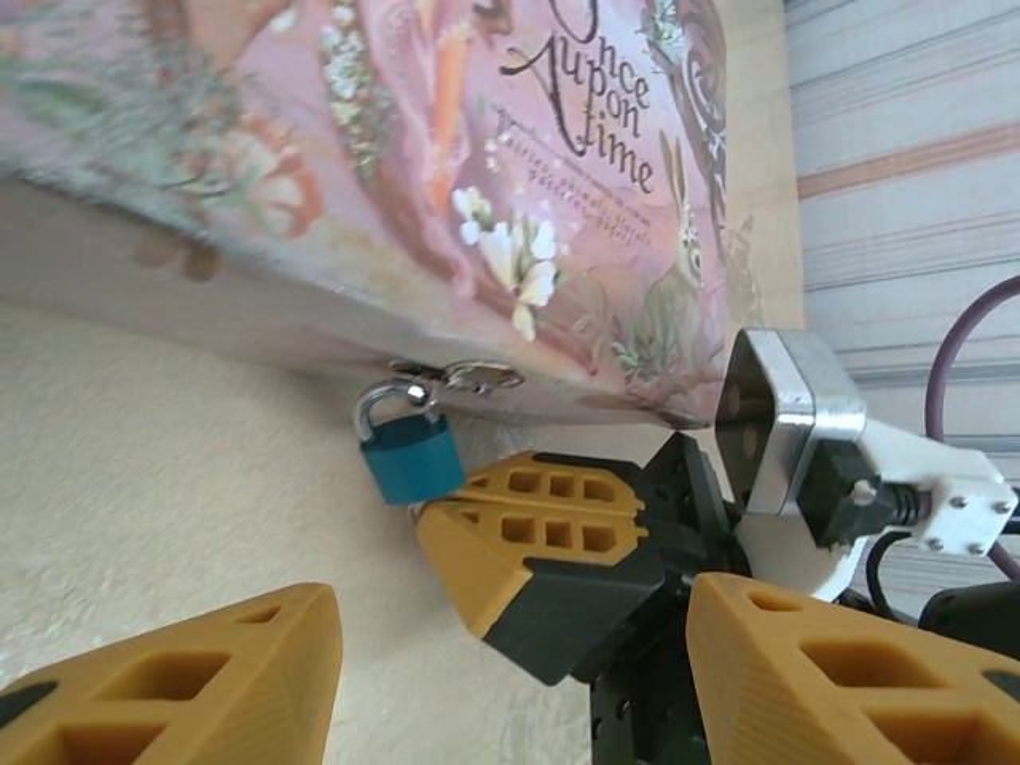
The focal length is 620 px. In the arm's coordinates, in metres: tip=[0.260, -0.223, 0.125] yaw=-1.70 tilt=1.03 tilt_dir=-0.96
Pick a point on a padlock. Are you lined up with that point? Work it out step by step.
Padlock: at (411, 455)
Going straight down, the gripper lands at: (179, 548)
Offset right in the picture: about 0.039 m
Offset up in the picture: about 0.025 m
Picture right, in the arm's axes = (cos(yaw), sin(yaw)) = (cos(-1.70), sin(-1.70)) = (-0.129, -0.992)
Picture up, in the arm's axes = (-sin(yaw), cos(yaw)) = (0.992, -0.129)
Move = offset right * picture right + offset up * picture up = 0.039 * (-0.129, -0.992) + 0.025 * (0.992, -0.129) = (0.020, -0.042) m
Target = tip + move = (0.260, -0.223) + (0.020, -0.042) = (0.280, -0.265) m
Length of the move = sqrt(0.020^2 + (-0.042)^2) = 0.047 m
Lined up (within 0.02 m)? 0.047 >= 0.02, so no
